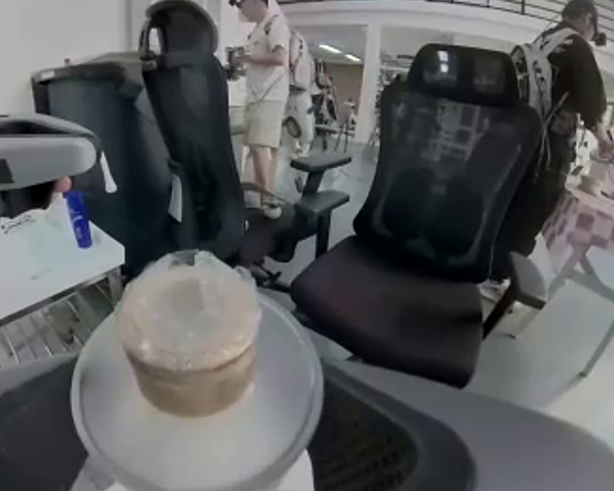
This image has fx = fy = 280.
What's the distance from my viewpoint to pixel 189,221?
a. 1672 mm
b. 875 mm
b. 875 mm
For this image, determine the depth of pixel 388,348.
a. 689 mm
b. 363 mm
a. 689 mm
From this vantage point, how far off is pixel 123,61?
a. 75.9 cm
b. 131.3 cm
a. 75.9 cm
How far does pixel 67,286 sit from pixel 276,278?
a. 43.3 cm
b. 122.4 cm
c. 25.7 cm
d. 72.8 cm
d. 72.8 cm
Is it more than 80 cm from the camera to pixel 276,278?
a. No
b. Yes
b. Yes
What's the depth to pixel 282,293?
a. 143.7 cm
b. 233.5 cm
a. 143.7 cm
